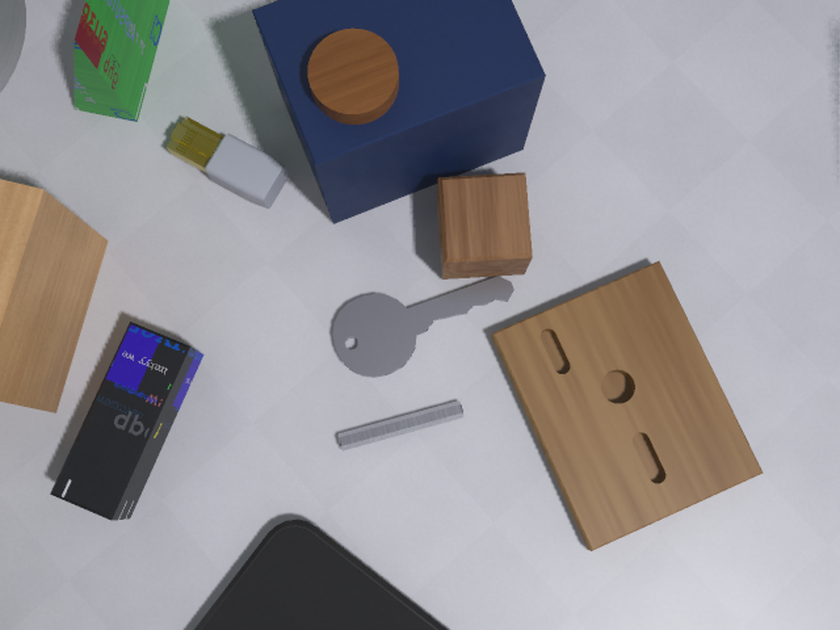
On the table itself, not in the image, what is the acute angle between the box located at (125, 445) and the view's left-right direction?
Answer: about 68°
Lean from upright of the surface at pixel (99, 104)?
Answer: about 0°
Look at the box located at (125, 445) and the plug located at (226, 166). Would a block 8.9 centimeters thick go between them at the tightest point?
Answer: no
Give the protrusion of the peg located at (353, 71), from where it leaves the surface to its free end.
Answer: about 0.7 centimeters
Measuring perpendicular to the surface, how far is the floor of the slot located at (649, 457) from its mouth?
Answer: about 0.5 centimeters
